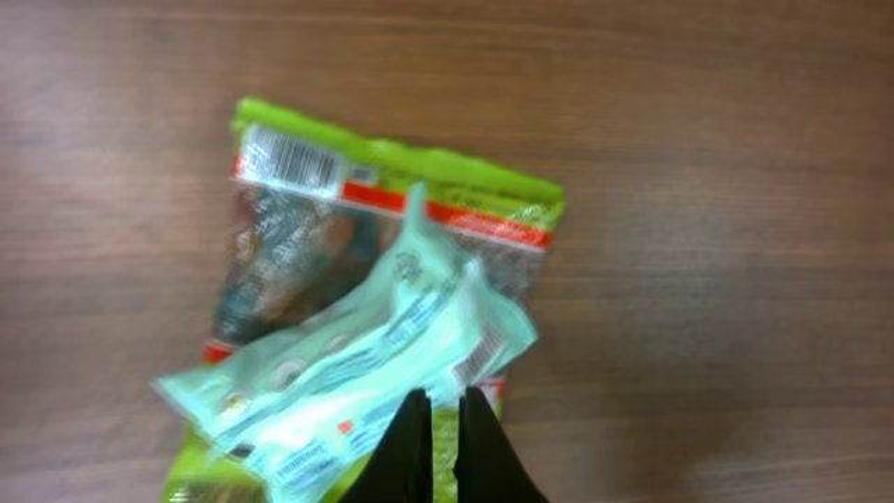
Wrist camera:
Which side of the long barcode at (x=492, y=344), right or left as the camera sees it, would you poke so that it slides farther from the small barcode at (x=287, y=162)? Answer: Left.
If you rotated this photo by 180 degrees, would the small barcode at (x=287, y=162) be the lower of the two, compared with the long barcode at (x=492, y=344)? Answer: Yes.
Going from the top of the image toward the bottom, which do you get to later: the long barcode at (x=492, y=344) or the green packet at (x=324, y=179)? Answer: The long barcode.
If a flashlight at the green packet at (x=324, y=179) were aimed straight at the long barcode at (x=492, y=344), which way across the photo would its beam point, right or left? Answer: Right.
